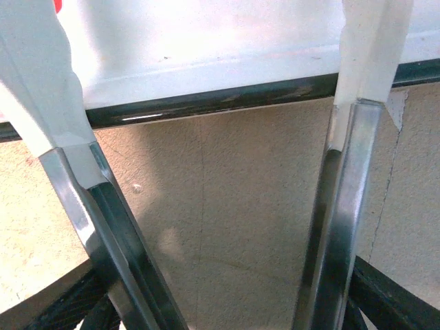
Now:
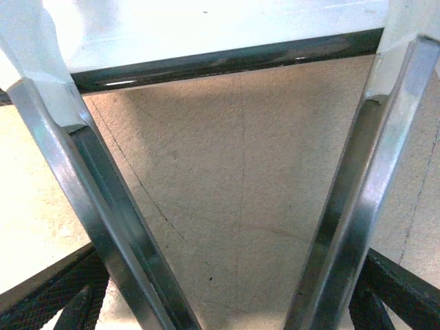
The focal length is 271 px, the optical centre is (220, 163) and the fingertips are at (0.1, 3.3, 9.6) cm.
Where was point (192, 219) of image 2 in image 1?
[155, 251]
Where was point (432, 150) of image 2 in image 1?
[387, 187]
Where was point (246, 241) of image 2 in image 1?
[206, 274]
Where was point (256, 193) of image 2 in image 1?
[215, 227]
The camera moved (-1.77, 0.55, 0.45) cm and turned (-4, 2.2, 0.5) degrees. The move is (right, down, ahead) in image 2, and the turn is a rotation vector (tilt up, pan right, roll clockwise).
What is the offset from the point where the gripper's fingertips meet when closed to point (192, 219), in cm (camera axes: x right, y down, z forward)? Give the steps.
In image 1: (155, 251)
Lens distortion: small
With the camera's turn undone = (155, 251) rotated by (4, -2.2, -0.5) degrees = (146, 232)
Disparity in x = 146 - 192 = -46 px
Pixels from centre = 146 - 220 = -74 px
Depth = (focal length · move right - pixels from centre · move ahead) / disparity = (271 · (-1.77) - (-74) · 0.45) / (-46) = (-479.67 - (-33.3)) / (-46) = -446.37 / (-46) = 9.7 cm
Right of the camera = (x - centre x) · depth / focal length = (192 - 220) · 9.7 / 271 = -1.0 cm
Down from the camera = (y - centre y) · depth / focal length = (219 - 163) · 9.7 / 271 = 2.0 cm
From the fingertips = (right, down, depth) - fingertips = (-1.0, 2.0, 9.7) - (0.1, 3.3, 9.6) = (-1.1, -1.3, 0.1) cm
Between the fingers? maybe
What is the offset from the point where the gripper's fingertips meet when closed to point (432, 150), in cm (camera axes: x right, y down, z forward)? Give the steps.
In image 1: (387, 187)
Lens distortion: small
With the camera's turn undone = (387, 187) rotated by (4, -2.2, -0.5) degrees = (373, 166)
Disparity in x = 373 - 432 = -59 px
Pixels from centre = 373 - 220 = 153 px
Depth = (focal length · move right - pixels from centre · move ahead) / disparity = (271 · (-1.77) - 153 · 0.45) / (-59) = (-479.67 - 68.85) / (-59) = -548.52 / (-59) = 9.3 cm
Right of the camera = (x - centre x) · depth / focal length = (432 - 220) · 9.3 / 271 = 7.3 cm
Down from the camera = (y - centre y) · depth / focal length = (150 - 163) · 9.3 / 271 = -0.4 cm
From the fingertips = (right, down, depth) - fingertips = (7.3, -0.4, 9.3) - (0.1, 3.3, 9.6) = (7.2, -3.7, -0.3) cm
Between the fingers? no
